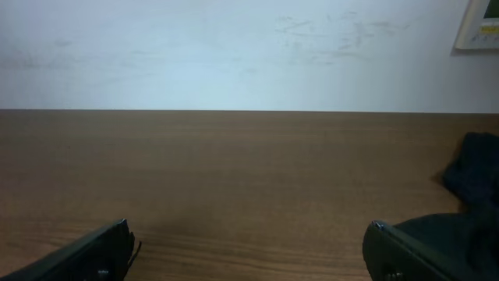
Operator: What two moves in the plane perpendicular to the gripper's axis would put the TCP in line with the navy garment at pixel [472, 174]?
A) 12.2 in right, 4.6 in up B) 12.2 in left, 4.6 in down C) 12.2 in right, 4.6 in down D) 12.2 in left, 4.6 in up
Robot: C
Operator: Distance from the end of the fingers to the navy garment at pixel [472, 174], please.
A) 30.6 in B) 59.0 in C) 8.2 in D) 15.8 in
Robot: D
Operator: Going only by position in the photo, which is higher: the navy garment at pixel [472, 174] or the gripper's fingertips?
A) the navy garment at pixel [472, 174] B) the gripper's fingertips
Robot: A
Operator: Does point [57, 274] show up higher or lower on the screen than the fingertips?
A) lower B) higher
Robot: A
